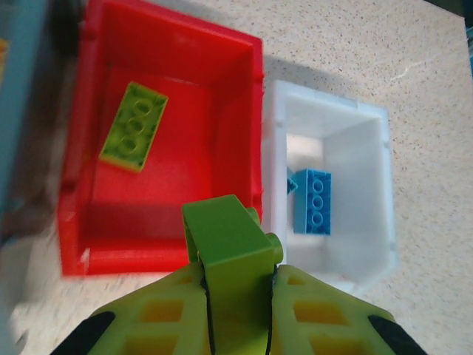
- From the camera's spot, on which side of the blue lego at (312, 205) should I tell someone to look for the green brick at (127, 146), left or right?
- left
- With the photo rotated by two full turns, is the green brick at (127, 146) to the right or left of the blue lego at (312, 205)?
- left
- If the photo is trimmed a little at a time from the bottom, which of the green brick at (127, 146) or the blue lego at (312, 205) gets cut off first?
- the blue lego
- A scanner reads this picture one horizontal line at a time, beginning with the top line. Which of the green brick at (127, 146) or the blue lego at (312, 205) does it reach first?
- the green brick
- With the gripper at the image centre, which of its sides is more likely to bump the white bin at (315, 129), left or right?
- right
